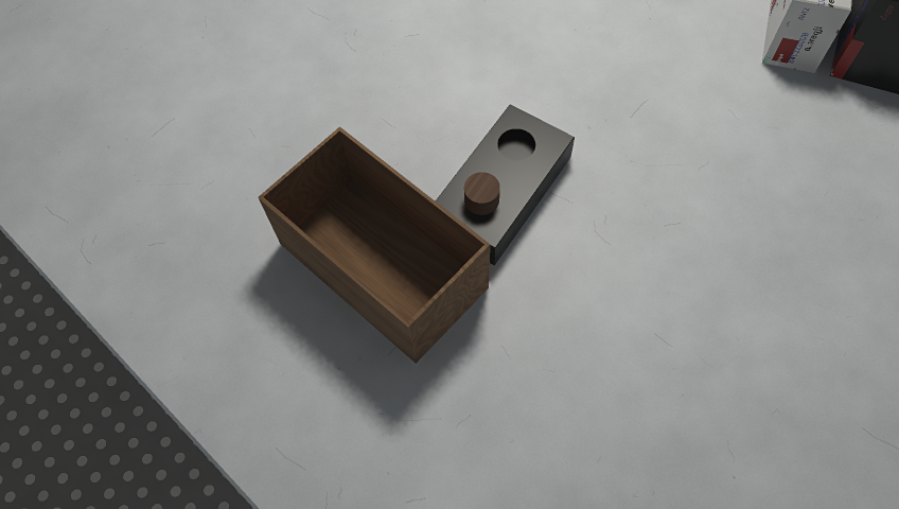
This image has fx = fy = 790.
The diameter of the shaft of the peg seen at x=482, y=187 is 2 cm.
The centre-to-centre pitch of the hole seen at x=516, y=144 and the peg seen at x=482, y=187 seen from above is 4 cm.
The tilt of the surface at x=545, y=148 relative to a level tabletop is 0 deg.
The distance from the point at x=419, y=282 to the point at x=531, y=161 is 10 cm.
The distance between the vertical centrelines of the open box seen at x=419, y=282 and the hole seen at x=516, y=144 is 10 cm.
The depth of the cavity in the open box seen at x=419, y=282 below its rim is 5 cm.
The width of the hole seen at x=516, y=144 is 2 cm.
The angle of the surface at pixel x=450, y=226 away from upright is 0 deg.
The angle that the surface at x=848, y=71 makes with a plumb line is 0 deg.
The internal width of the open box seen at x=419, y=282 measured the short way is 6 cm.
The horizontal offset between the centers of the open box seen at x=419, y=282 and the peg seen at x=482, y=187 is 7 cm.
